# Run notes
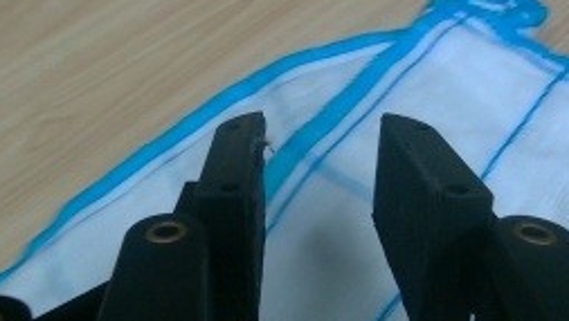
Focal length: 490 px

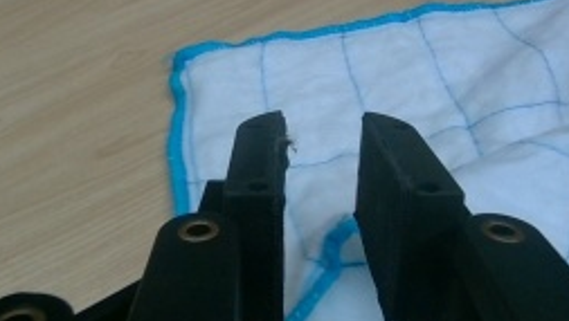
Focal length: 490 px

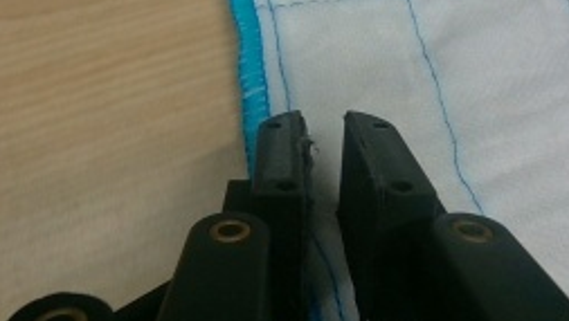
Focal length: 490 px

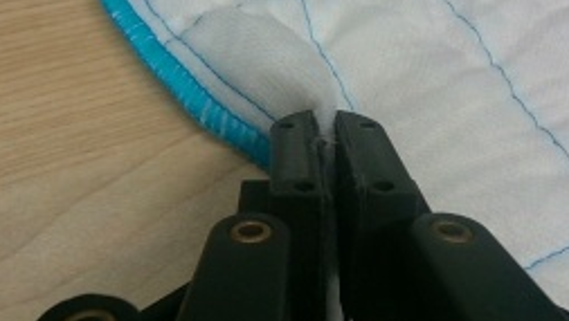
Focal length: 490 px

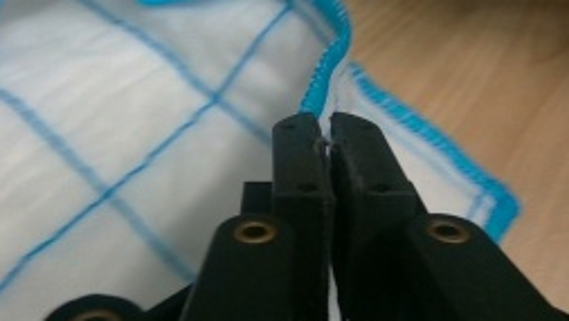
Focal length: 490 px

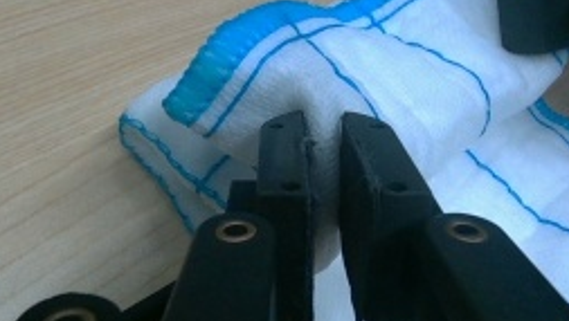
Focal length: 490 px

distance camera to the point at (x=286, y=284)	8cm
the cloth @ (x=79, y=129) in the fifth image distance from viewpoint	15cm
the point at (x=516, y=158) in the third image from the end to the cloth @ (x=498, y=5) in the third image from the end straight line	5cm
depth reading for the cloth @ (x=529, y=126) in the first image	17cm
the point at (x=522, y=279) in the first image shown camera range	6cm
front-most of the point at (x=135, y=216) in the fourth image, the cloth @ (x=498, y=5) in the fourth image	The point at (x=135, y=216) in the fourth image
